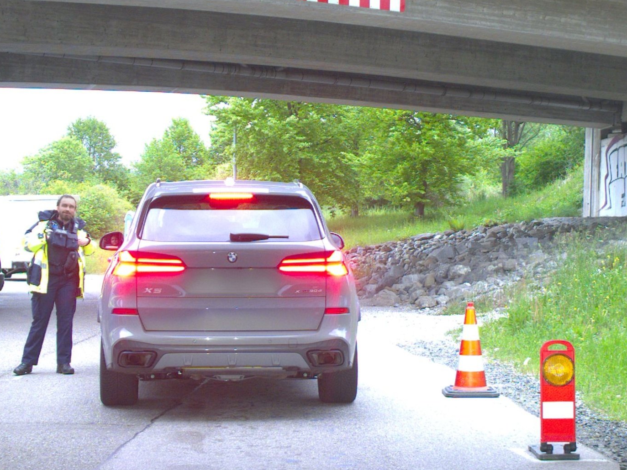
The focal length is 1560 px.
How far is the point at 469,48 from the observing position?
3257 cm

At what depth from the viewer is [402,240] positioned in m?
42.4

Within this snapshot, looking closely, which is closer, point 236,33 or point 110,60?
point 236,33

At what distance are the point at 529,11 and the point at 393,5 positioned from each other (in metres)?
2.84

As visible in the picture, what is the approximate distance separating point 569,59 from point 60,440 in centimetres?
2512

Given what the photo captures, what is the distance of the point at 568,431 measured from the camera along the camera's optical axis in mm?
9496

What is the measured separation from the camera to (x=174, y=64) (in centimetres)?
3409

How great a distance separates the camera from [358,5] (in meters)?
25.0

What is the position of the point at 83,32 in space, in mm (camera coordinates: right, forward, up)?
(-4112, 28008, 3604)

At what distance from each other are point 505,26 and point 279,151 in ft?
81.9

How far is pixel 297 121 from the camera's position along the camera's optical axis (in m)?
49.8

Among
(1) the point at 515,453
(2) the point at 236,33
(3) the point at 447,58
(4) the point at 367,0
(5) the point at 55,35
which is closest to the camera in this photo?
(1) the point at 515,453

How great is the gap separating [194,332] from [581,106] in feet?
100

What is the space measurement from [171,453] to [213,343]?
54.5 inches

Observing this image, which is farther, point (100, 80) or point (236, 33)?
point (100, 80)

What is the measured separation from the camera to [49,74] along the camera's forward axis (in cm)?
3310

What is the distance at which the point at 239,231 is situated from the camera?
11570 mm

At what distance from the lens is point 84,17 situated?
91.9 ft

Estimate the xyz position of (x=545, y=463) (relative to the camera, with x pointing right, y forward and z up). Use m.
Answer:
(1.42, 9.58, -1.39)

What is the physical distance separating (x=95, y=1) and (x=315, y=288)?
1301cm

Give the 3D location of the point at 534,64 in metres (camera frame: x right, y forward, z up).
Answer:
(4.73, 33.47, 3.64)

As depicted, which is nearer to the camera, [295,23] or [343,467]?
[343,467]

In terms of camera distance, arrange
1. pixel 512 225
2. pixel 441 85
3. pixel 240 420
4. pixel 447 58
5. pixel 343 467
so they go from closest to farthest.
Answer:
pixel 343 467, pixel 240 420, pixel 447 58, pixel 441 85, pixel 512 225
